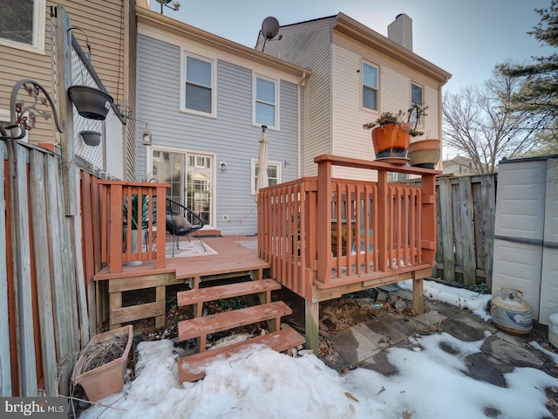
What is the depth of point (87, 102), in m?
1.828
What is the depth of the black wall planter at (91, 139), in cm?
229.8
